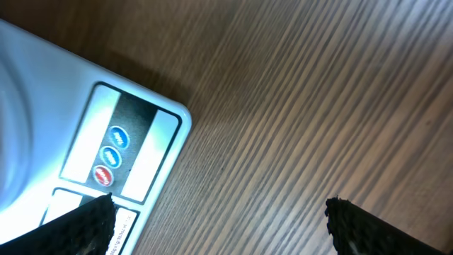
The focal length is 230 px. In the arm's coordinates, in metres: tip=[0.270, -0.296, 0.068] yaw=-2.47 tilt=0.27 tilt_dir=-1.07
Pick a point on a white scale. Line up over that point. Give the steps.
White scale: at (95, 132)
Spot straight below the gripper: (220, 155)
Gap right in the image ≈ -0.077 m
Gap up in the image ≈ 0.022 m
Image right, in the arm's axes = (cos(yaw), sin(yaw)) = (cos(-2.47), sin(-2.47)) = (-0.783, -0.622)
Image up, in the arm's axes = (-sin(yaw), cos(yaw)) = (0.622, -0.783)
Move = gap right × image right + gap up × image up = -0.077 × (-0.783, -0.622) + 0.022 × (0.622, -0.783) = (0.074, 0.031) m
New position = tip + move = (0.270, -0.296) + (0.074, 0.031) = (0.344, -0.265) m
Length of the move = √(0.074² + 0.031²) = 0.080 m
Already lined up (within 0.02 m)? 0.080 ≥ 0.02, so no
